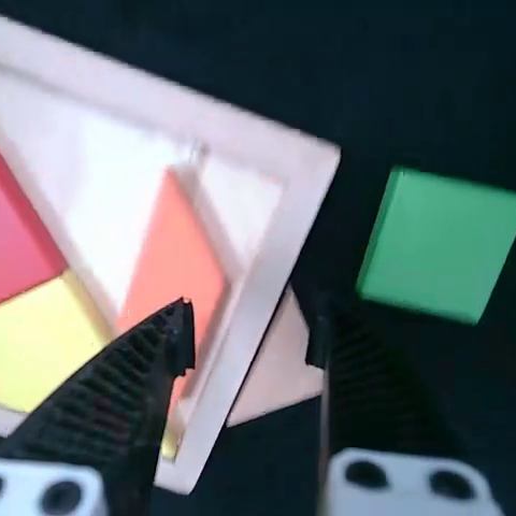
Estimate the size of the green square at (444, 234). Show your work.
True span ≈ 3.8 cm
Opposite edges: (425, 312), (459, 180)
Apparent span = √((459 - 425)² + (312 - 180)²) = 136 px
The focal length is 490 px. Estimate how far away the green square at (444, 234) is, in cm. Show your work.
Distance = focal length · true span / apparent span = 490 · 3.8 / 136 = 13.7 cm
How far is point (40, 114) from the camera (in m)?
0.132
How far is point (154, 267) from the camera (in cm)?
14.6
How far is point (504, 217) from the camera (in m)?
0.132
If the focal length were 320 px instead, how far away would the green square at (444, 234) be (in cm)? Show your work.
Distance = focal length · true span / apparent span = 320 · 3.8 / 136 = 8.9 cm
